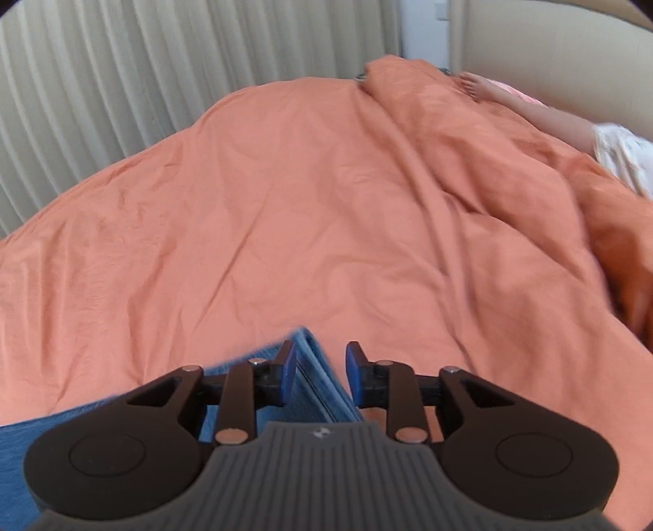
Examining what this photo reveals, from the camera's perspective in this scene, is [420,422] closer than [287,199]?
Yes

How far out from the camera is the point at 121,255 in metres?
0.310

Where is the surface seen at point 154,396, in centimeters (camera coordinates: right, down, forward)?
(-5.0, 3.4, 7.3)

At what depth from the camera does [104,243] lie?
0.336m

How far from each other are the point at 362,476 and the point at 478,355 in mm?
174

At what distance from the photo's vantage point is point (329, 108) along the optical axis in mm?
426

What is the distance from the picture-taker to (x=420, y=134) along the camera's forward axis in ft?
1.018

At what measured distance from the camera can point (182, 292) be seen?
260 millimetres

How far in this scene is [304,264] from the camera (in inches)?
10.34

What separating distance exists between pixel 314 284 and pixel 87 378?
0.234 meters

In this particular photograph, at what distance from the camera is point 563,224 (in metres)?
0.185

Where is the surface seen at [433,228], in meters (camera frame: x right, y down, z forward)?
(0.090, -0.043, 0.249)

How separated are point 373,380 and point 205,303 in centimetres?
19.6

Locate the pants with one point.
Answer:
[314,380]

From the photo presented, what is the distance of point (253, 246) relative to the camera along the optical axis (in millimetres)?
283

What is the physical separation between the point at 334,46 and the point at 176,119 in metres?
0.736

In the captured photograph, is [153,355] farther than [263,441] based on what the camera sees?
Yes

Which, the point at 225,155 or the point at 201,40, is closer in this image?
the point at 225,155

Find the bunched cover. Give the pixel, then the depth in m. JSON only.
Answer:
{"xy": [509, 172], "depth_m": 0.226}
